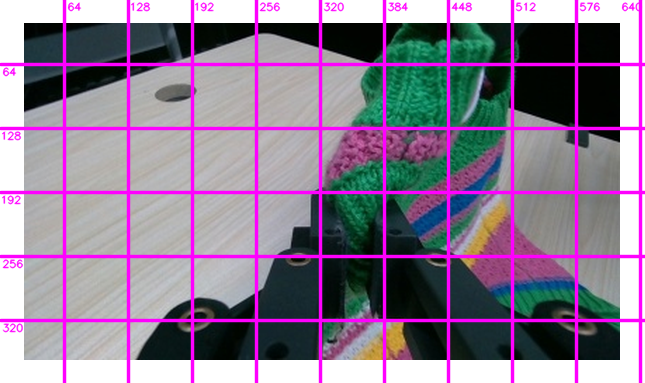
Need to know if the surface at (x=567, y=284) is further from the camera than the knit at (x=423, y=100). Yes
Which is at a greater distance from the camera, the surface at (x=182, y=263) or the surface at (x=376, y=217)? The surface at (x=182, y=263)
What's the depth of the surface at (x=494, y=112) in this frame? 0.155 m
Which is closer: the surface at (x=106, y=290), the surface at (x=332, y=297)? The surface at (x=332, y=297)
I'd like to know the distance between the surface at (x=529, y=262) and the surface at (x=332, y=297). 0.198 m
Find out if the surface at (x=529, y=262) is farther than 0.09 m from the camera Yes
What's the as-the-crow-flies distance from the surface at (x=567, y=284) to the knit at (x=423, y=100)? 0.198 m
